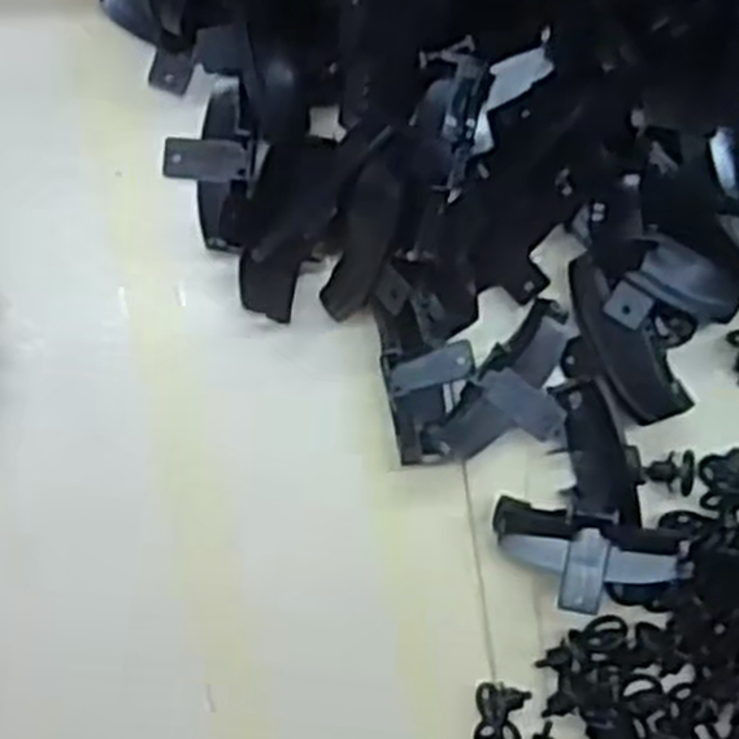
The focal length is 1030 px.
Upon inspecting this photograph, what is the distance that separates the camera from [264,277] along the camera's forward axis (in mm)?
236

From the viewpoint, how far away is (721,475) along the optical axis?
0.799 ft

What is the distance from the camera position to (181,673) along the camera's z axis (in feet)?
0.800

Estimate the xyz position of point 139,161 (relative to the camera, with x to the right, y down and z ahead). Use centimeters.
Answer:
(-5.4, -4.8, 24.4)

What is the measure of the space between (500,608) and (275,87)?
0.427ft

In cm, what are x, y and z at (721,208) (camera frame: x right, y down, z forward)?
(7.0, -3.2, 21.9)

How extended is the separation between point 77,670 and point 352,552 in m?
0.075

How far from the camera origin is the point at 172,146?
9.60 inches

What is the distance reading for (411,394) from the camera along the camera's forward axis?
0.244m

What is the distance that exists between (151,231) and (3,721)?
126 millimetres

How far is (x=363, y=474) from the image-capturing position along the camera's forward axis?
0.243m

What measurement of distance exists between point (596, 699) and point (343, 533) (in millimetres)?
71

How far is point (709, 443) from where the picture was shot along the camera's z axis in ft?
0.806

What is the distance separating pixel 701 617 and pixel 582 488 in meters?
0.040

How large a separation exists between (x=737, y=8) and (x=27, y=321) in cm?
16.7

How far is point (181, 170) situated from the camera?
0.800 feet

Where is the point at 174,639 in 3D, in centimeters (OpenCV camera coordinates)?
(-4.8, 6.6, 24.4)

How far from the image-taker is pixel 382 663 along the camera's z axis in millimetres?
243
